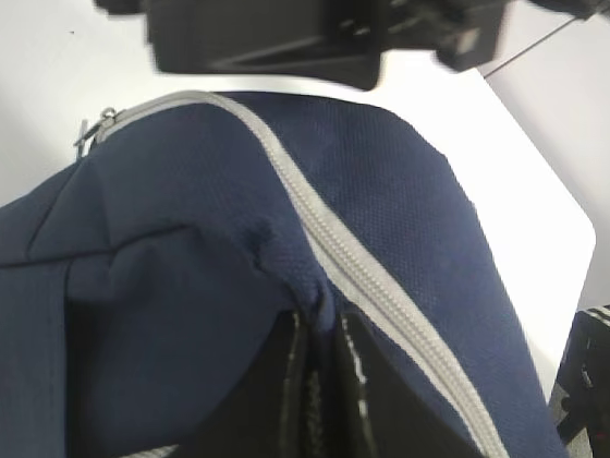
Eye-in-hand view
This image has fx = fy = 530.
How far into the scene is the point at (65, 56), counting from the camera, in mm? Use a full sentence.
Along the camera's viewing axis, the point at (65, 56) is 374 millimeters out.
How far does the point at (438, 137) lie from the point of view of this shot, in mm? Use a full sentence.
From where the picture was taken, the point at (438, 137) is about 599 millimeters away.
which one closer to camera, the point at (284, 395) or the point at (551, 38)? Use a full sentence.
Out of the point at (284, 395) and the point at (551, 38), closest to the camera is the point at (284, 395).
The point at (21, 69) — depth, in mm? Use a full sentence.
The distance from the camera to the point at (21, 69) is 353 millimeters.
